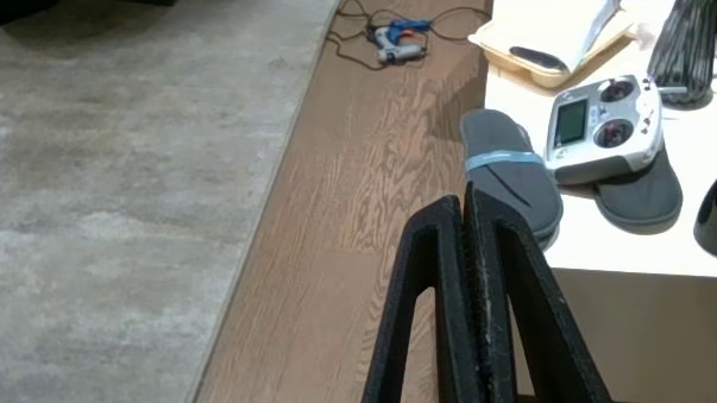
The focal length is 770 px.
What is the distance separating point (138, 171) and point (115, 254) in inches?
10.03

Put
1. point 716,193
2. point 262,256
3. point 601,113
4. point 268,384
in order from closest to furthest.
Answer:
1. point 716,193
2. point 601,113
3. point 268,384
4. point 262,256

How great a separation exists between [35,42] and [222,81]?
605 millimetres

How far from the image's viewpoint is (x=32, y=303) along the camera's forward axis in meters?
1.506

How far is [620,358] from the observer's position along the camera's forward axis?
105.9cm

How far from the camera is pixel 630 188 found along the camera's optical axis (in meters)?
0.992

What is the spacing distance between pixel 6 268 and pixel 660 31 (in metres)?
1.314

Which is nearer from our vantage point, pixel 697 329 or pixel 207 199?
pixel 697 329

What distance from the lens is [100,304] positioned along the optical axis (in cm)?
149.1

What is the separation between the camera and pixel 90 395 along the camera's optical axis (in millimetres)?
1341

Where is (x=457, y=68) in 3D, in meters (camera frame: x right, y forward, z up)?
(0.248, 1.979, 0.343)

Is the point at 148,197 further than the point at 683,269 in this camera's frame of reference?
Yes

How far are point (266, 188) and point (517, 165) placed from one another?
0.795m

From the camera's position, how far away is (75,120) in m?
1.923

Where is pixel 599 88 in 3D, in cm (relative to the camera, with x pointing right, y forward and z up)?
(34.0, 108.3, 16.2)

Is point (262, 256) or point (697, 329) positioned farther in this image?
point (262, 256)

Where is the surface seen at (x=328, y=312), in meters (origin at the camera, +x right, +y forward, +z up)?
(-0.060, 1.433, -0.206)

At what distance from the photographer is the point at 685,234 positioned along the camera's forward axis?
0.965 meters

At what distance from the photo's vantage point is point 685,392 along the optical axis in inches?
43.21

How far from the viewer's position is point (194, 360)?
4.521ft

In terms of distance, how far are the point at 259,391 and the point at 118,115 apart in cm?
91.3

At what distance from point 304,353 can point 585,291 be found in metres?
0.580

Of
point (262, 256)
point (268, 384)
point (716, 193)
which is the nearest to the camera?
point (716, 193)
